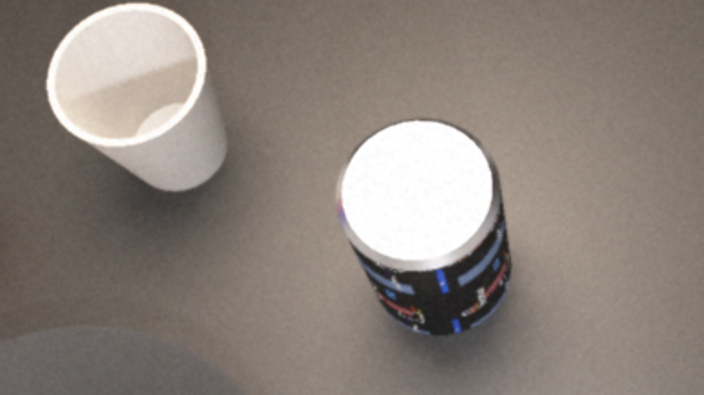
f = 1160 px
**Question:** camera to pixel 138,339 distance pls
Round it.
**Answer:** It's roughly 24 inches from the lens.

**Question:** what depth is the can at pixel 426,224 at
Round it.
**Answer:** That's 20 inches.

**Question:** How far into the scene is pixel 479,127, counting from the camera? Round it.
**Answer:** About 25 inches.

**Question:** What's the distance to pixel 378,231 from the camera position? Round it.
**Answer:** Estimated at 20 inches.

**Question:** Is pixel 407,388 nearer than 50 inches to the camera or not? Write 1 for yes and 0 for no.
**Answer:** 1

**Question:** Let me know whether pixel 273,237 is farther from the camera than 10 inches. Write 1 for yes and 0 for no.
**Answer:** 1

